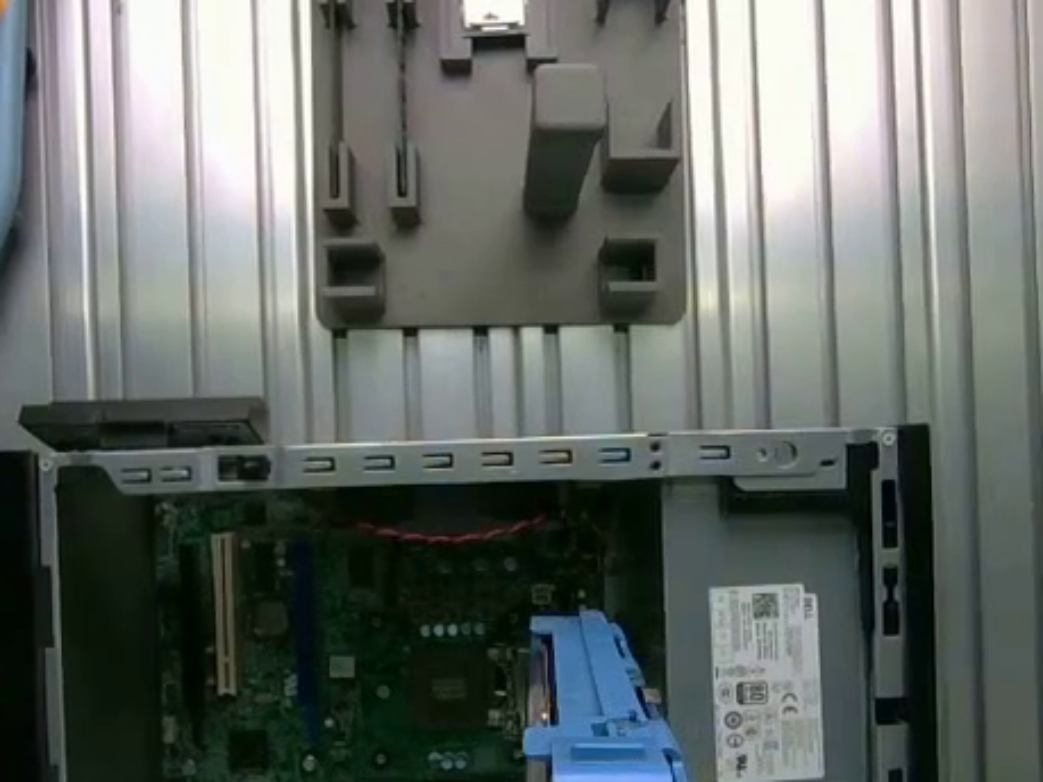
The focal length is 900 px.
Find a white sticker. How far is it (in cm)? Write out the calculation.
Position in the image: (764, 626)
Edge pixels: (763, 587), (770, 780)
Apparent span = √((770 - 763)² + (780 - 587)²) = 193 px
Actual span ≈ 7.6 cm
Distance = focal length · actual span / apparent span = 900 · 7.6 / 193 = 35.4 cm
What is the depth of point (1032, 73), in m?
0.521
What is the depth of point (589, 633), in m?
0.230
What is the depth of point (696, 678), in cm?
35.3
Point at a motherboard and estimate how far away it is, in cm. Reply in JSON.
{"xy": [346, 653], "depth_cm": 49.1}
